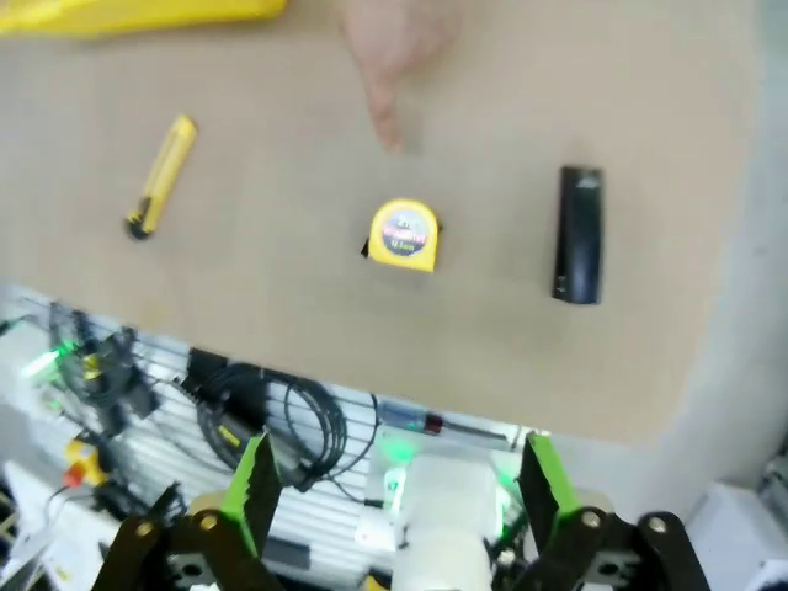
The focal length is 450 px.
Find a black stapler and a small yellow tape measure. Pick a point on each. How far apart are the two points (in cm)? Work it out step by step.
Black stapler: pixel (579, 235), depth: about 33.8 cm
Small yellow tape measure: pixel (403, 235), depth: about 38.0 cm
Difference in the image plane: about 14.2 cm
Depth difference = 38.0 - 33.8 = 4.2 cm
Distance = sqrt(difference in the image plane^2 + depth difference^2) = sqrt(14.2^2 + 4.2^2) = 14.8 cm
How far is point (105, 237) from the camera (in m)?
0.450
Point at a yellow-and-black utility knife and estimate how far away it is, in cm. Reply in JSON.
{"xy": [161, 176], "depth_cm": 41.1}
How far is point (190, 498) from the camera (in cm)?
73.2
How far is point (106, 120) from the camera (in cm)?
41.2
